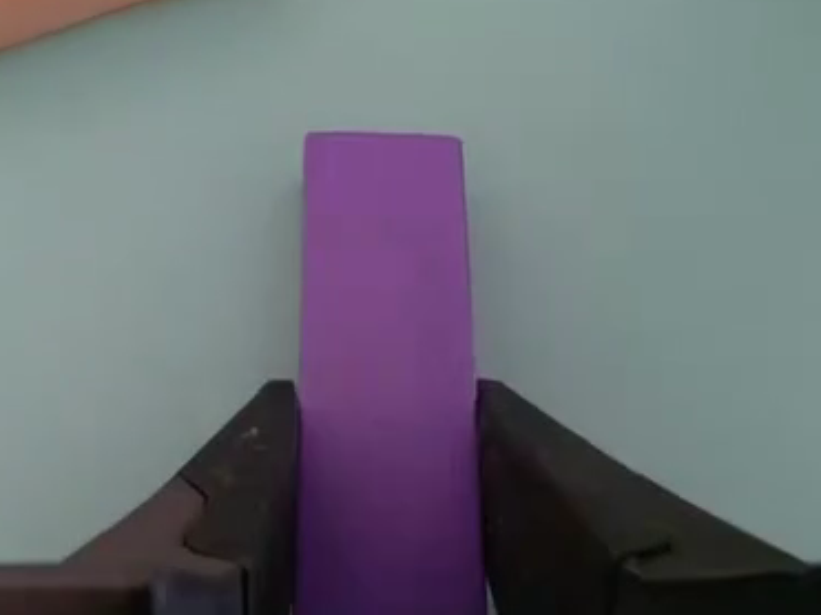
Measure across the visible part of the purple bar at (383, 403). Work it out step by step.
Real span: about 2.2 cm
Edge pixels: (302, 403), (472, 403)
Span in the image = 472 - 302 = 170 px
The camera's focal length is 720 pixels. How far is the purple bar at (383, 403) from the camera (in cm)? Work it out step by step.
Depth = focal length * real span / span in the image = 720 * 2.2 / 170 = 9.3 cm
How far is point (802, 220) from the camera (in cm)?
12.4
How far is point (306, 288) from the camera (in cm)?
9.7
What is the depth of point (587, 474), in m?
0.07
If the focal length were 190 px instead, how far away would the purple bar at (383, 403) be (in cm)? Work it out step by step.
Depth = focal length * real span / span in the image = 190 * 2.2 / 170 = 2.5 cm
